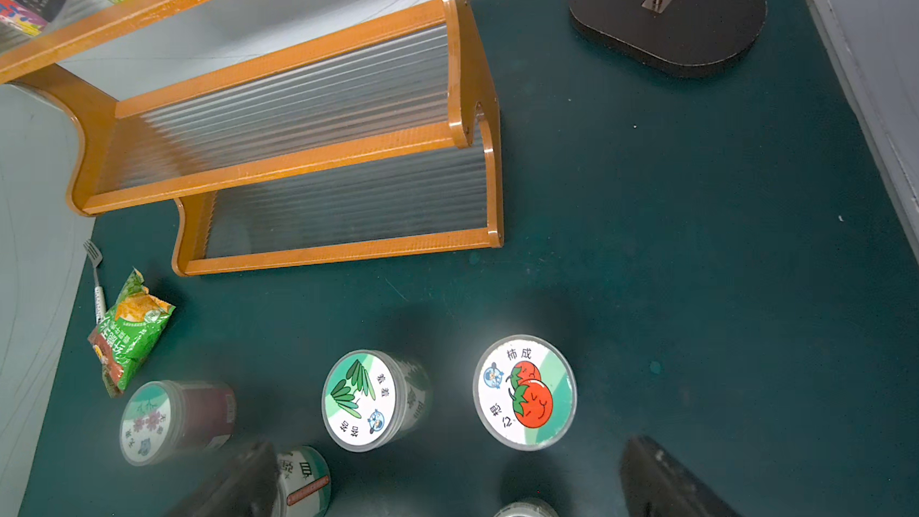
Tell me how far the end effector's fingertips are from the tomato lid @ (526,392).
0.22 metres
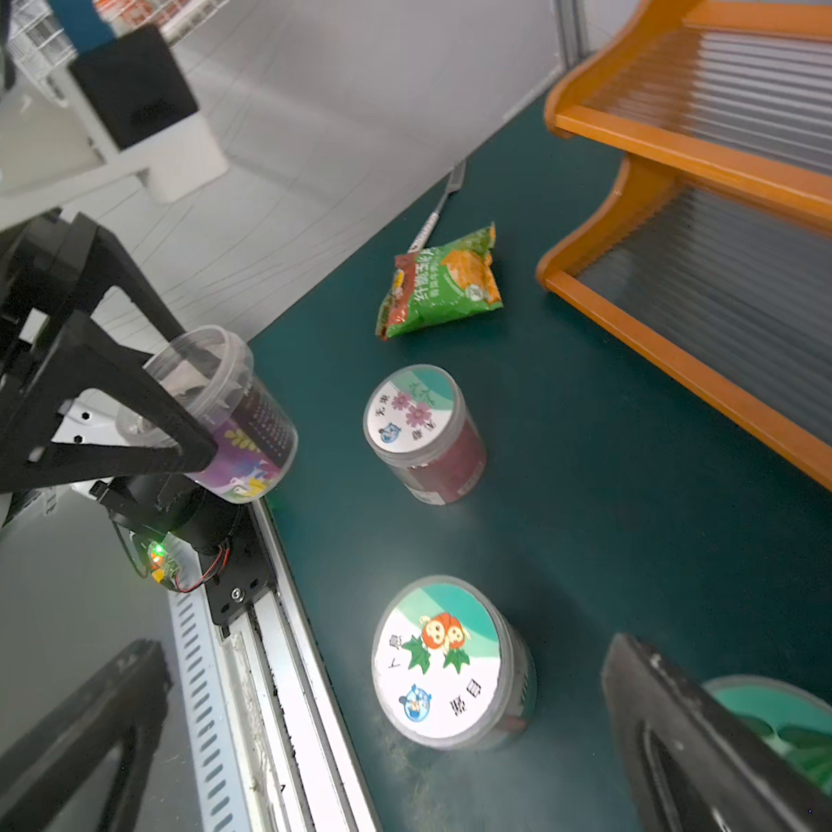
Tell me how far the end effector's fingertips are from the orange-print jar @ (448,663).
0.20 metres
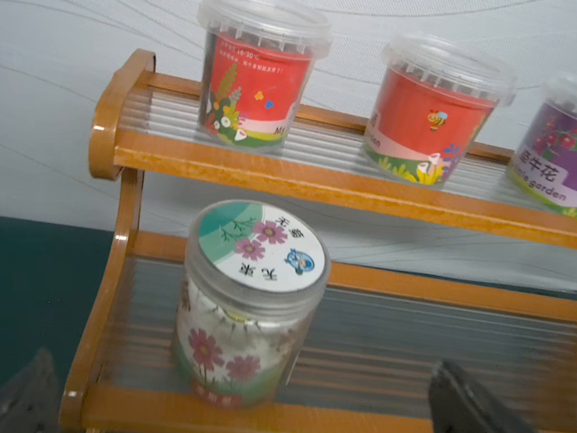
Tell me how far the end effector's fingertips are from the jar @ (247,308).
0.10 metres
